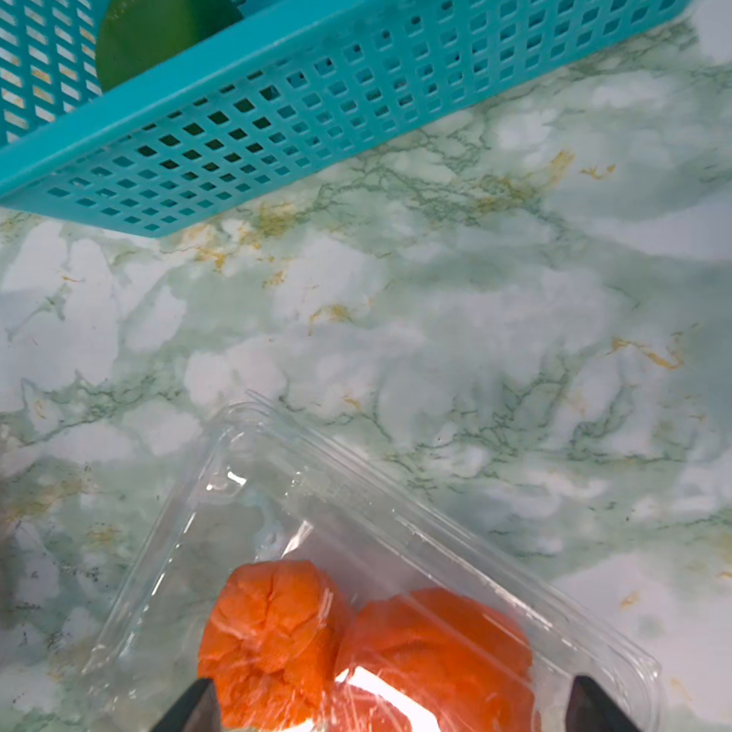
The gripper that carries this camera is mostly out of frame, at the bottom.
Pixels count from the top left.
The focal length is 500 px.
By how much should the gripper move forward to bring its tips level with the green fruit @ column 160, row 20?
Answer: around 19.1cm
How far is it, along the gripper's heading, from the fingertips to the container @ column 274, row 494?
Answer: around 13.9cm
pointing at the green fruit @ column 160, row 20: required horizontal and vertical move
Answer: left: 9.3cm; up: 13.5cm
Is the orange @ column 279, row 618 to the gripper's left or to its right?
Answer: left
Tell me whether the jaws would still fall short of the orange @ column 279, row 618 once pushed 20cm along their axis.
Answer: nope
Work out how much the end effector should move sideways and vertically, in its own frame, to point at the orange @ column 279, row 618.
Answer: left: 3.8cm; down: 5.8cm
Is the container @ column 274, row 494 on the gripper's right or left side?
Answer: left
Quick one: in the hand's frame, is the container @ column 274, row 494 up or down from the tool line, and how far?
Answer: down: 5.0cm
